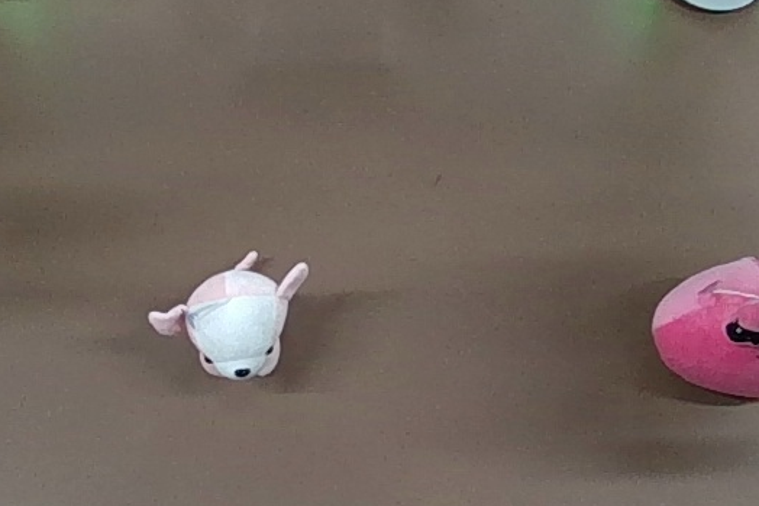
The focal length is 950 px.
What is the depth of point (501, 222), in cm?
117.4
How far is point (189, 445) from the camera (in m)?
1.086
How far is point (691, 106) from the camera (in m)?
1.229
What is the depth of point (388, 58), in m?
1.246
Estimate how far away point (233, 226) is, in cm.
118.0
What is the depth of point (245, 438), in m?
1.086
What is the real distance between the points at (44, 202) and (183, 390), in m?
0.308
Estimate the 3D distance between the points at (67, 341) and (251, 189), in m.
0.291
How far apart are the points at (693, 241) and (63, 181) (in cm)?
78.3
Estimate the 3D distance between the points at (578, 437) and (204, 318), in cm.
44.8
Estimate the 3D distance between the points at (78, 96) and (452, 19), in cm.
50.7
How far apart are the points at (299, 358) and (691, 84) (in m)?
0.626
